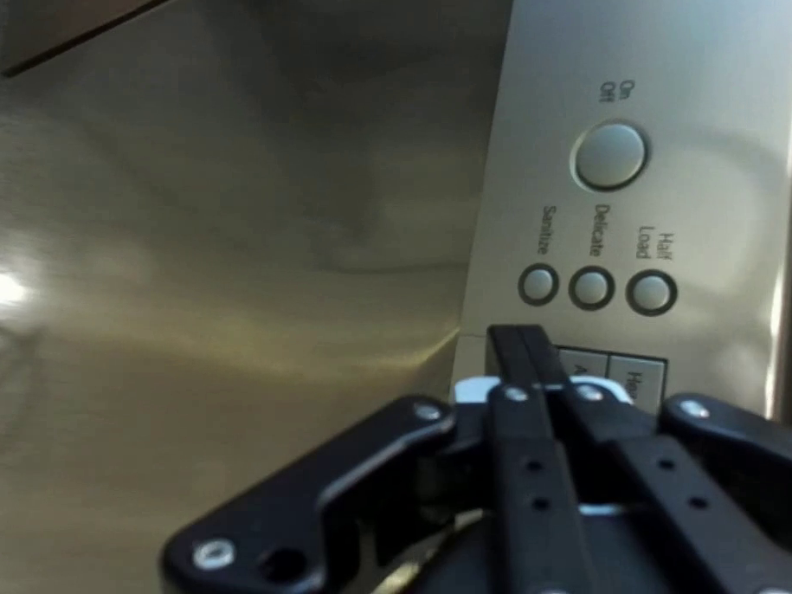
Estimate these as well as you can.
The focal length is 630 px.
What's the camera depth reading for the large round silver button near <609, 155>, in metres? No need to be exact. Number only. 0.19
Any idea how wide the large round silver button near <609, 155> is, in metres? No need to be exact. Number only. 0.02
